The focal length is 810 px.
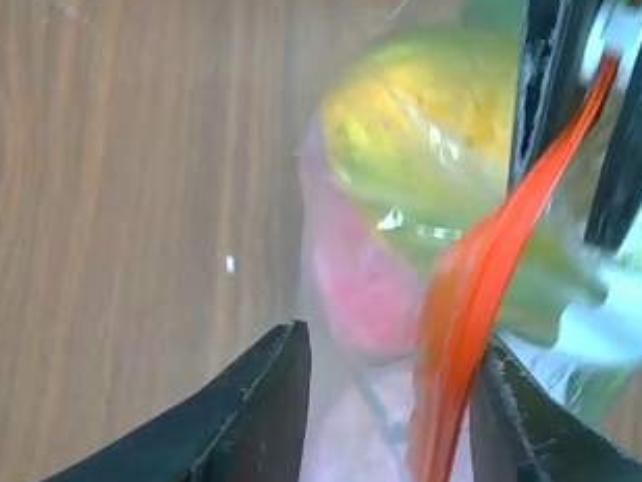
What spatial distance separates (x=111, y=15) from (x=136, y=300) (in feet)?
0.483

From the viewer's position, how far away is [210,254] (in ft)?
1.407

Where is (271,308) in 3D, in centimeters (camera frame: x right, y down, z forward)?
(-2.5, 3.4, 42.5)

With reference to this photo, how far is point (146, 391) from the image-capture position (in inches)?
17.35

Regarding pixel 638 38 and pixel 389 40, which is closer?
pixel 638 38

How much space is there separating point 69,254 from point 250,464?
0.361m

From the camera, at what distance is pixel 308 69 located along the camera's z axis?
0.412 m

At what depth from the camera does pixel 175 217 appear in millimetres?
431

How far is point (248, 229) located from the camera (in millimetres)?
424

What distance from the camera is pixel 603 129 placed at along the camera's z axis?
12.8 centimetres

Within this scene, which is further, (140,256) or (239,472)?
(140,256)

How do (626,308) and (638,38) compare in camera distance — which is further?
(626,308)

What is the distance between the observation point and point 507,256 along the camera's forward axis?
129mm

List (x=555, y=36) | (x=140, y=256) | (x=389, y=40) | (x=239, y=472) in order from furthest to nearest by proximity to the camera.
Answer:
(x=140, y=256), (x=389, y=40), (x=555, y=36), (x=239, y=472)

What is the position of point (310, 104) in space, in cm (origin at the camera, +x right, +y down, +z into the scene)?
(-0.5, -6.9, 41.3)

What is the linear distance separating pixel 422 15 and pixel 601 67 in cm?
28.9

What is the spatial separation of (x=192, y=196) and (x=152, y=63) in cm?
7.1

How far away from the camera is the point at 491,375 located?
0.389ft

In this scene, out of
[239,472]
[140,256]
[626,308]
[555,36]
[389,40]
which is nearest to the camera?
[239,472]

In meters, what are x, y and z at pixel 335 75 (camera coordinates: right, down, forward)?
(0.008, -0.084, 0.410)

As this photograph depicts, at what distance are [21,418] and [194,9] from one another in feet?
0.767

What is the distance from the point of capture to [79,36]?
433 millimetres

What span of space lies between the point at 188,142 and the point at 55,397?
0.501 ft
